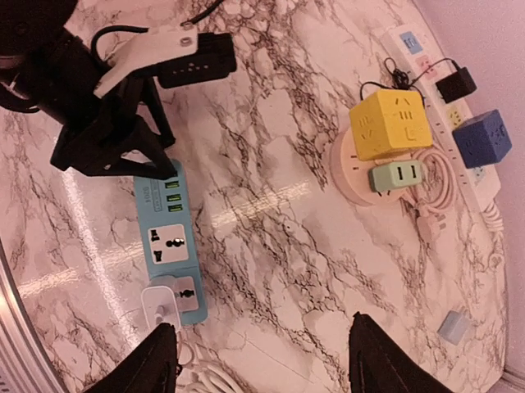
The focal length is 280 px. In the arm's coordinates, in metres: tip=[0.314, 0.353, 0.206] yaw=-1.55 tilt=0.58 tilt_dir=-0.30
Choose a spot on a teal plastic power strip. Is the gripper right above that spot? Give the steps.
Teal plastic power strip: pixel (162, 202)
Spot straight below the gripper: (219, 263)
Offset right in the picture: about -0.054 m
Offset up in the picture: about 0.060 m
Picture right, in the arm's axes = (cos(yaw), sin(yaw)) = (cos(-1.55), sin(-1.55)) = (0.021, -1.000)
Picture up, in the arm's axes = (-sin(yaw), cos(yaw)) = (1.000, 0.021)
Move = offset right * picture right + offset up * picture up = -0.054 * (0.021, -1.000) + 0.060 * (1.000, 0.021) = (0.059, 0.055) m
New position = tip + move = (0.314, 0.353) + (0.059, 0.055) = (0.373, 0.408) m
Distance to move = sqrt(0.059^2 + 0.055^2) = 0.081 m
Lined up (within 0.02 m)? 0.081 >= 0.02, so no
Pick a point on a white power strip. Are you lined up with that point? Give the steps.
White power strip: pixel (414, 49)
Spot straight below the gripper: (219, 263)
Offset right in the picture: about 0.264 m
Offset up in the picture: about 0.277 m
Picture right, in the arm's axes = (cos(yaw), sin(yaw)) = (cos(-1.55), sin(-1.55)) = (0.021, -1.000)
Picture up, in the arm's axes = (-sin(yaw), cos(yaw)) = (1.000, 0.021)
Move = offset right * picture right + offset up * picture up = 0.264 * (0.021, -1.000) + 0.277 * (1.000, 0.021) = (0.283, -0.258) m
New position = tip + move = (0.314, 0.353) + (0.283, -0.258) = (0.597, 0.095) m
Distance to move = sqrt(0.283^2 + (-0.258)^2) = 0.383 m
Lined up (within 0.02 m)? 0.383 >= 0.02, so no
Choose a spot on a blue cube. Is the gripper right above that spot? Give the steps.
Blue cube: pixel (481, 138)
Spot straight below the gripper: (219, 263)
Offset right in the picture: about 0.318 m
Offset up in the picture: about 0.137 m
Picture right, in the arm's axes = (cos(yaw), sin(yaw)) = (cos(-1.55), sin(-1.55)) = (0.021, -1.000)
Picture up, in the arm's axes = (-sin(yaw), cos(yaw)) = (1.000, 0.021)
Move = offset right * picture right + offset up * picture up = 0.318 * (0.021, -1.000) + 0.137 * (1.000, 0.021) = (0.144, -0.315) m
New position = tip + move = (0.314, 0.353) + (0.144, -0.315) = (0.458, 0.038) m
Distance to move = sqrt(0.144^2 + (-0.315)^2) = 0.346 m
Lined up (within 0.02 m)? 0.346 >= 0.02, so no
